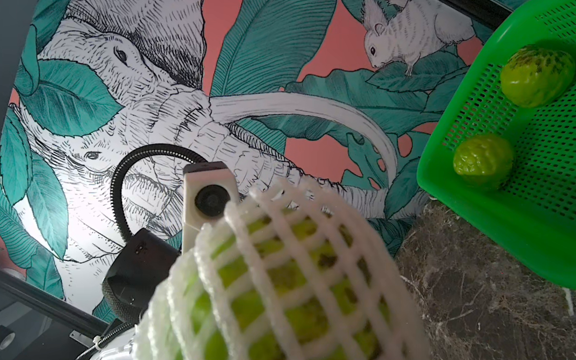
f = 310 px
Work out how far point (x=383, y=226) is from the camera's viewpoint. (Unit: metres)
0.720 metres.
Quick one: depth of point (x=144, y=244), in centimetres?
26.5 centimetres.
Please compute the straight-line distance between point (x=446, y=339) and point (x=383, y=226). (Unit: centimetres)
30.7 centimetres.
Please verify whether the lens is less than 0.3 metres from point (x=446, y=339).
No.
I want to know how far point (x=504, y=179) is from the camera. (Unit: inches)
17.0 inches.
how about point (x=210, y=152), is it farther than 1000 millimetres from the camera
No.
